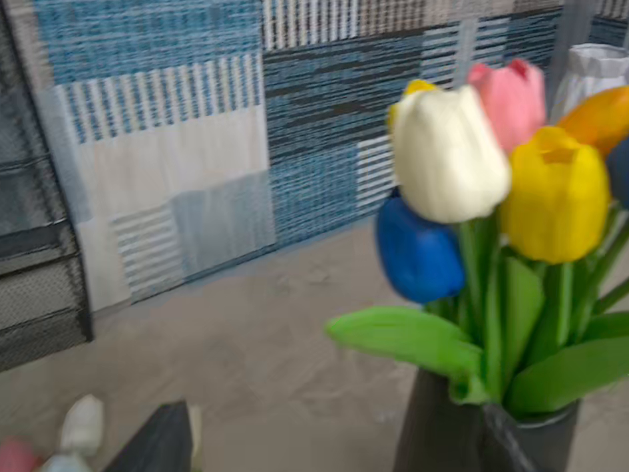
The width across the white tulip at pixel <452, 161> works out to 0.035 m.
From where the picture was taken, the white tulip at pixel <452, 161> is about 0.142 m away.
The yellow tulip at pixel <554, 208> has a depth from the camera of 0.144 m.
